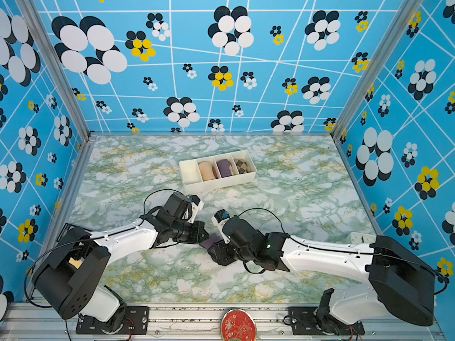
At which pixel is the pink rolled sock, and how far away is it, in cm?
(208, 172), 101.7 cm
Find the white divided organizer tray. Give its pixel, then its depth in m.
(201, 173), 1.004 m
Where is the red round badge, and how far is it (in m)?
(238, 328), 0.707 m
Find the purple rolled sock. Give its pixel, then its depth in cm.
(223, 165), 104.8 cm
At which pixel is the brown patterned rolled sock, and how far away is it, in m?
(242, 167), 1.039 m
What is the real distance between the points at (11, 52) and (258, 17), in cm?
77.8
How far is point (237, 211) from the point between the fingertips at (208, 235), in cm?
17.0
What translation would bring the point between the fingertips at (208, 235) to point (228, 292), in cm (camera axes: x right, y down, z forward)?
5.8, 15.6, -5.8
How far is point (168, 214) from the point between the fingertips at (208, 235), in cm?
22.0
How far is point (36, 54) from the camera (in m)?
0.893
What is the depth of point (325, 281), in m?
0.821
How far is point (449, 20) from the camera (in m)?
0.705
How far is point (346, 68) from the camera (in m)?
1.002
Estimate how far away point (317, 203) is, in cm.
100.0
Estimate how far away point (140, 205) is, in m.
0.993
